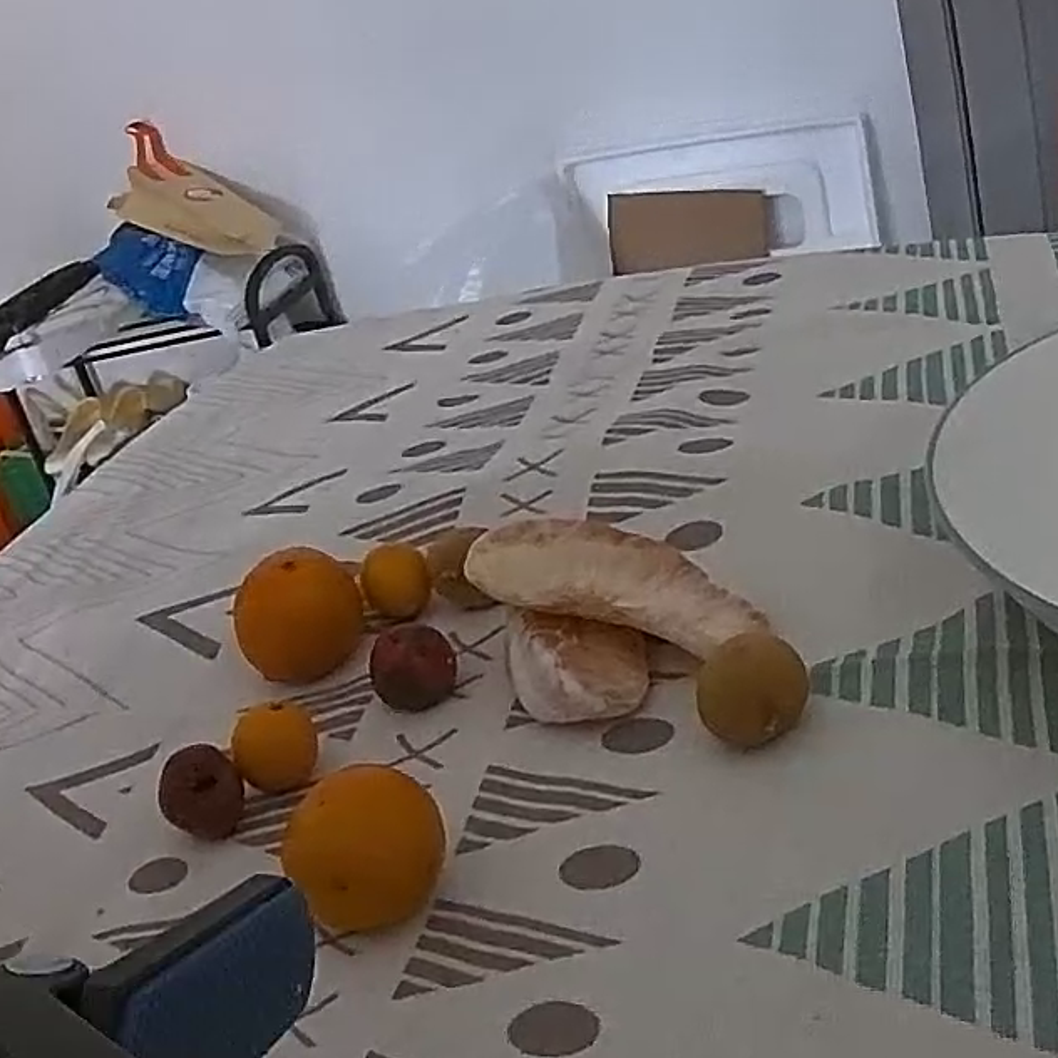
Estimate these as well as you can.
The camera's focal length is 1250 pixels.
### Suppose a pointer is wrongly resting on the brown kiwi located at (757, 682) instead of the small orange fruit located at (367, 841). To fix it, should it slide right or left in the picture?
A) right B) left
B) left

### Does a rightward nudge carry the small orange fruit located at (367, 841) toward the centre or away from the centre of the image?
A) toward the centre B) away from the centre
A) toward the centre

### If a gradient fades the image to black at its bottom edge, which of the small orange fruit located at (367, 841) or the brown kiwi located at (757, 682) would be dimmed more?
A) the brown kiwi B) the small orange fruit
B) the small orange fruit

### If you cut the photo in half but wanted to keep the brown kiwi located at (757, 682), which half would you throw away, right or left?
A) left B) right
A) left

